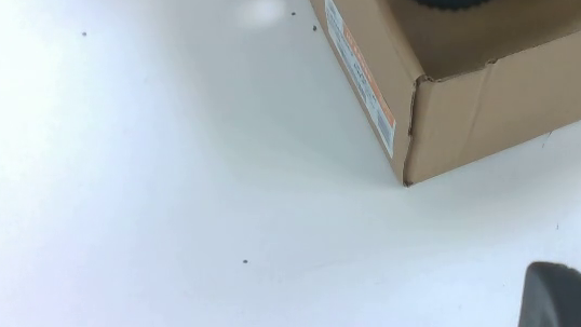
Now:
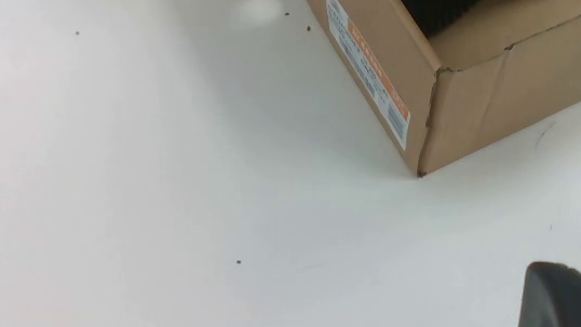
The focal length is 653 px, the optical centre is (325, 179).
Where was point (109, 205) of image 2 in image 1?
[114, 204]
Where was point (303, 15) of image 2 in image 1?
[308, 15]
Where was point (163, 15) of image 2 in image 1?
[168, 15]
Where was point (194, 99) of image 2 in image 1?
[199, 99]
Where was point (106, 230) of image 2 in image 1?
[111, 229]
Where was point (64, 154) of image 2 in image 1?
[69, 153]
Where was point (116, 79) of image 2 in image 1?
[121, 78]
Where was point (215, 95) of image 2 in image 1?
[220, 95]
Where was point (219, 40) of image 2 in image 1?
[224, 40]
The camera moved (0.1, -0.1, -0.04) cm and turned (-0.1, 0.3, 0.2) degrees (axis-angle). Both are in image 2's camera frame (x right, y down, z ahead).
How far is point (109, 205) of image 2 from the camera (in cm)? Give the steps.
Match in image 1: (114, 204)
Lens distortion: small
Corrected for the turn = (114, 204) rotated by (0.1, -0.3, -0.2) degrees = (110, 204)
Shift in x = 110 - 109 = 1 px, too small to triangulate
Depth by eye ≈ 43.1 cm
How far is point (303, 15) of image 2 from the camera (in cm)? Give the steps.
Match in image 1: (308, 15)
Lens distortion: small
Corrected for the turn = (308, 15) rotated by (0.1, -0.3, -0.2) degrees = (304, 14)
Shift in x = 304 - 303 = 1 px, too small to triangulate
Depth by eye ≈ 48.3 cm
